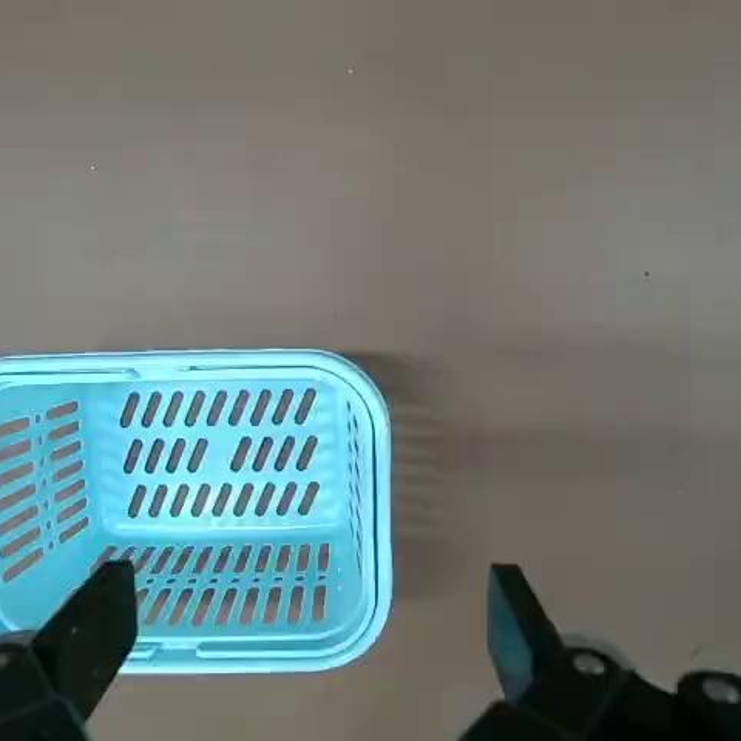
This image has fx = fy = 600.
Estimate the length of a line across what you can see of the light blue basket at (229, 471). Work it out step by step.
Physical size ~ 23.6 cm
Opposite edges: (160, 352), (164, 672)
Size in the image = sqrt((164 - 160)**2 + (672 - 352)**2) = 320 px
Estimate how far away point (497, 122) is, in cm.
55.2
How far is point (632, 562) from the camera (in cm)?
60.8
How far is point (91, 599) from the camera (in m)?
0.119
